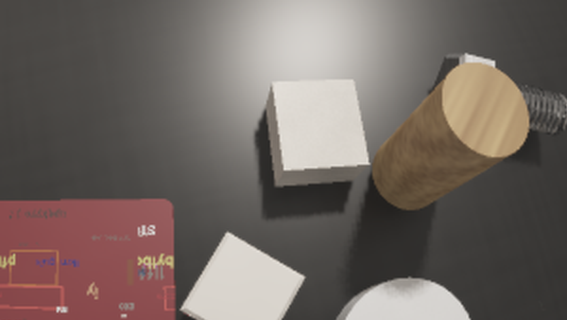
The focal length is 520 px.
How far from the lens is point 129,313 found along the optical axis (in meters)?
0.142

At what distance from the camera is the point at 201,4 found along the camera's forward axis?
180 millimetres

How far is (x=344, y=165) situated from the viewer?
150mm

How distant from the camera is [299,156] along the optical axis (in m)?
0.149

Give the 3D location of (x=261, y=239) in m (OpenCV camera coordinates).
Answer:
(-0.007, 0.024, 0.156)

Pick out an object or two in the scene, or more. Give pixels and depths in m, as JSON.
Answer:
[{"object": "cylinder", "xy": [452, 137], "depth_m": 0.118}, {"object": "card", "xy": [46, 284], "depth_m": 0.141}, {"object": "block", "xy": [242, 294], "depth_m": 0.127}]

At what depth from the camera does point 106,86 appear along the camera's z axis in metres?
0.165

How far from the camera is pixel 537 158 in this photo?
18.2 cm

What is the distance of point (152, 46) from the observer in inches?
6.76

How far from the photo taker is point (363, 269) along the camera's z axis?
158mm
